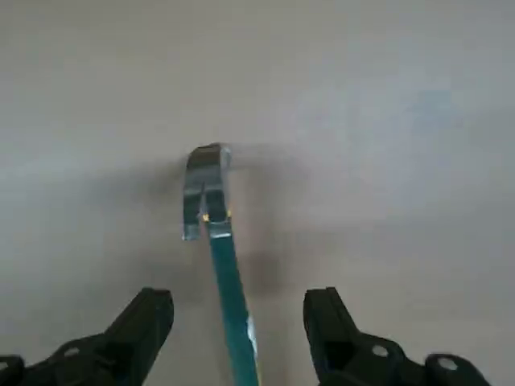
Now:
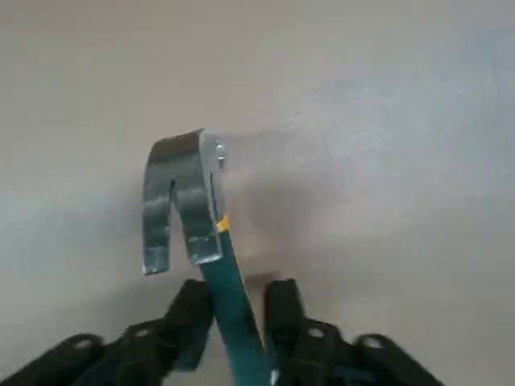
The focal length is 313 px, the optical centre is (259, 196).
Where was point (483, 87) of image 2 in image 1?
[426, 130]
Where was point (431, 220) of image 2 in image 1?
[376, 223]
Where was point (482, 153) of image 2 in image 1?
[419, 179]
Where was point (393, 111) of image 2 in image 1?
[360, 140]
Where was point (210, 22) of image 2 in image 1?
[232, 56]
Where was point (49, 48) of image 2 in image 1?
[106, 61]
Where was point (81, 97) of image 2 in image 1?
[127, 102]
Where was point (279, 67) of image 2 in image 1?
[280, 98]
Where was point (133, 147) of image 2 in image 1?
[164, 145]
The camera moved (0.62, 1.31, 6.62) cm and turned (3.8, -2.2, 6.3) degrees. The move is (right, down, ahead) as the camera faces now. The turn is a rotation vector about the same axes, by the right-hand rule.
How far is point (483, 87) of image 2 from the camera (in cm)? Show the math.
Match in image 1: (426, 130)
Lens distortion: small
Without the rotation = (426, 130) rotated by (-3.8, 2.2, -6.3) degrees = (432, 132)
Parallax in x = 432 − 483 = -51 px
Pixels from centre = 432 − 259 = 173 px
Depth = (focal length × move right − pixels from centre × move ahead) / parallax = (313 × 0.62 − 173 × 6.62) / (-51) = (194.06 − 1145.26) / (-51) = -951.2 / (-51) = 18.7 cm
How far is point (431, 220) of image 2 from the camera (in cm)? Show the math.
Match in image 1: (376, 223)
Lens distortion: small
Without the rotation = (376, 223) rotated by (-3.8, 2.2, -6.3) degrees = (394, 231)
Parallax in x = 394 − 431 = -37 px
Pixels from centre = 394 − 259 = 135 px
Depth = (focal length × move right − pixels from centre × move ahead) / parallax = (313 × 0.62 − 135 × 6.62) / (-37) = (194.06 − 893.7) / (-37) = -699.64 / (-37) = 18.9 cm
